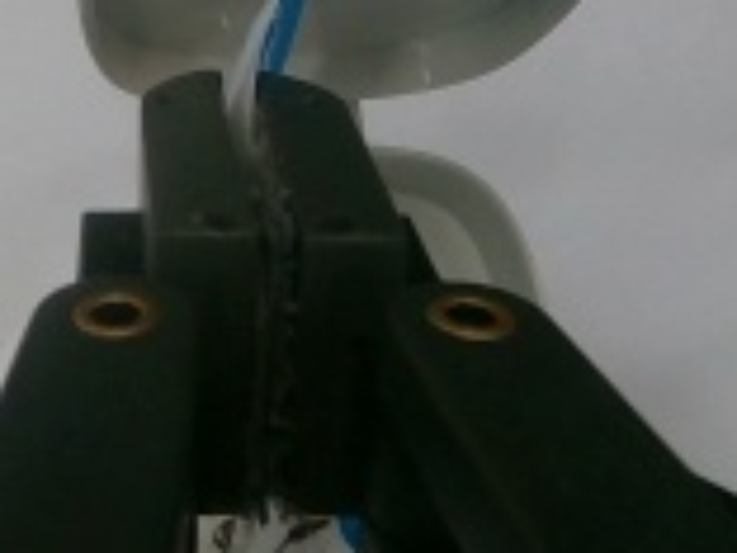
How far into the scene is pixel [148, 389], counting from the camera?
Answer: Roughly 7.1 centimetres from the viewpoint.
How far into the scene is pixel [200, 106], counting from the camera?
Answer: Roughly 12.1 centimetres from the viewpoint.
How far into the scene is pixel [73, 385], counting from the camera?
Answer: Roughly 7.0 centimetres from the viewpoint.
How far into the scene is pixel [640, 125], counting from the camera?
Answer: Roughly 31.7 centimetres from the viewpoint.
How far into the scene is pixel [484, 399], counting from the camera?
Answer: Roughly 7.5 centimetres from the viewpoint.
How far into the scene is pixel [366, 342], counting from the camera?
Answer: Roughly 9.2 centimetres from the viewpoint.
